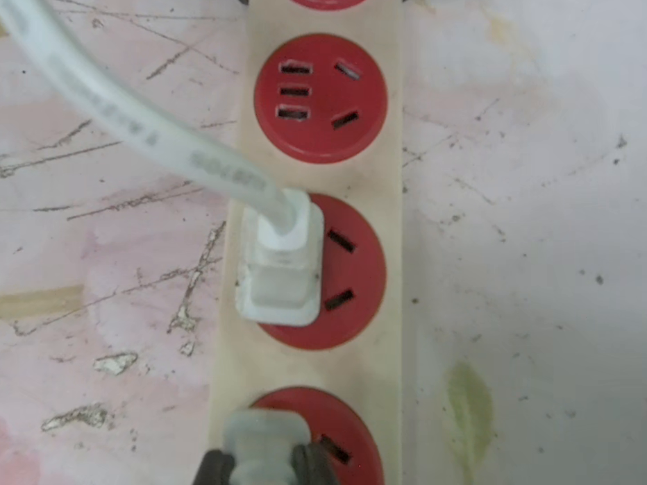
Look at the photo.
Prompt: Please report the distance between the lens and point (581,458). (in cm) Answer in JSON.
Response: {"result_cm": 15.2}

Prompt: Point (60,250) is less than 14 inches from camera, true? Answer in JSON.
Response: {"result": true}

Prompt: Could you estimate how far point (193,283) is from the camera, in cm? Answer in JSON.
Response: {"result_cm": 15.1}

